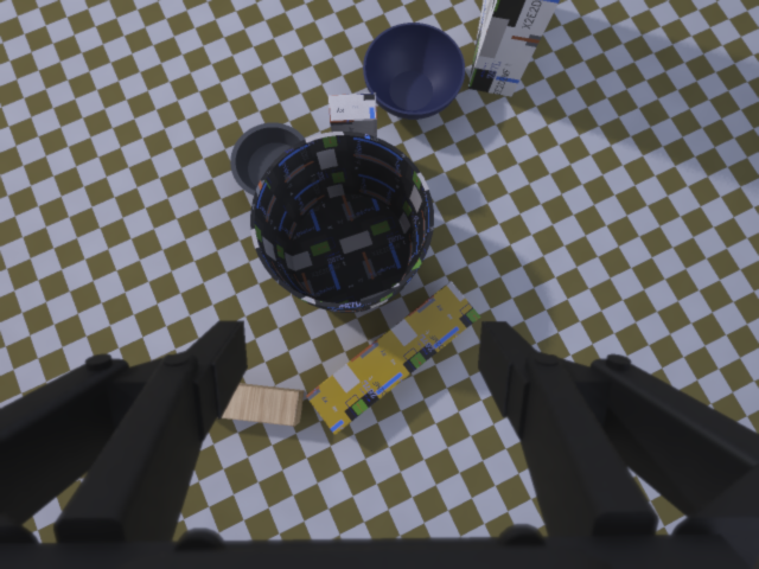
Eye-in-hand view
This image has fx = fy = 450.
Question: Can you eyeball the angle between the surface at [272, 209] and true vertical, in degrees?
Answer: 3

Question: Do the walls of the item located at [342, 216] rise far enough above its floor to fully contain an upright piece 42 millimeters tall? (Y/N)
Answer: Y

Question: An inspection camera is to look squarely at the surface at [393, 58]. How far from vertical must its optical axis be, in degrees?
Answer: 47

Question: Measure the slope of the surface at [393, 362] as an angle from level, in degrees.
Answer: 0

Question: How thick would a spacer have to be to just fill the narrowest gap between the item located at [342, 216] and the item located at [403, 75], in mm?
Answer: 56

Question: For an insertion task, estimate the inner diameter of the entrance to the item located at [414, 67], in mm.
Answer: 80

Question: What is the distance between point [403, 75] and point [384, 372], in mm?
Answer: 261

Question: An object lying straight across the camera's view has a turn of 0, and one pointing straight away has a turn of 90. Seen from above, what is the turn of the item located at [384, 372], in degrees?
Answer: 38

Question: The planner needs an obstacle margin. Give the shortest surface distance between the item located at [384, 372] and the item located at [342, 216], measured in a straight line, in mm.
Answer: 18

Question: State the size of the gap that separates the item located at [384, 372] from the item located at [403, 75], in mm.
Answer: 136

